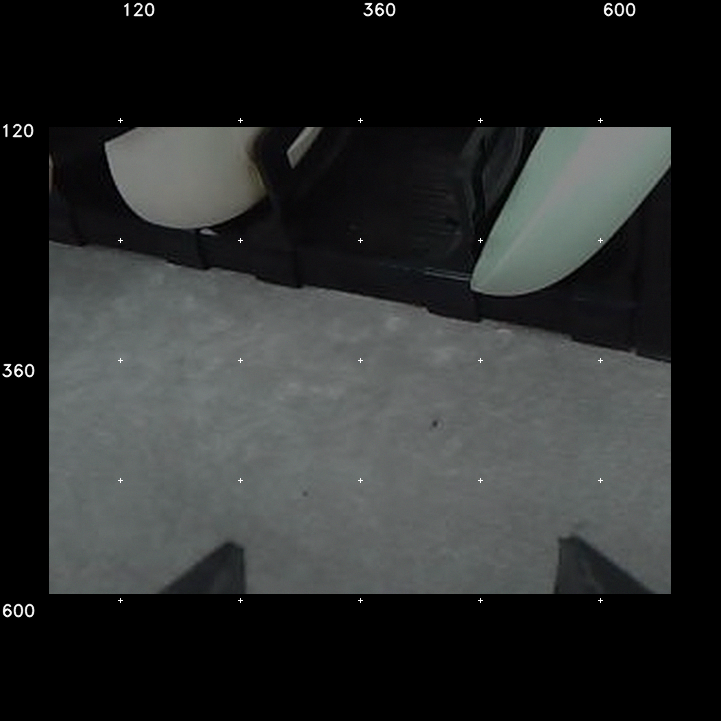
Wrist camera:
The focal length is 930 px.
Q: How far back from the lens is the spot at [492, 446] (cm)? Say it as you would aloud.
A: Thirty-four centimetres.
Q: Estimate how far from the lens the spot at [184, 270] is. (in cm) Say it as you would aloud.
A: Forty-five centimetres.
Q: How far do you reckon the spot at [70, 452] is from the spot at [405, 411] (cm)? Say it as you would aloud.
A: Fourteen centimetres.
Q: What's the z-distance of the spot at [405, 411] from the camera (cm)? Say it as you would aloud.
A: Thirty-six centimetres.
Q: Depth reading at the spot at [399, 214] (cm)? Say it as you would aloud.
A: Forty-three centimetres.
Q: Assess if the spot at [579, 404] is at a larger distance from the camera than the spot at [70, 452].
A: No.
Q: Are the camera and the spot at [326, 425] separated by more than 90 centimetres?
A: No.
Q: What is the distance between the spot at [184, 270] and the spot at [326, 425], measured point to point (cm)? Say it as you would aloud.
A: Thirteen centimetres.
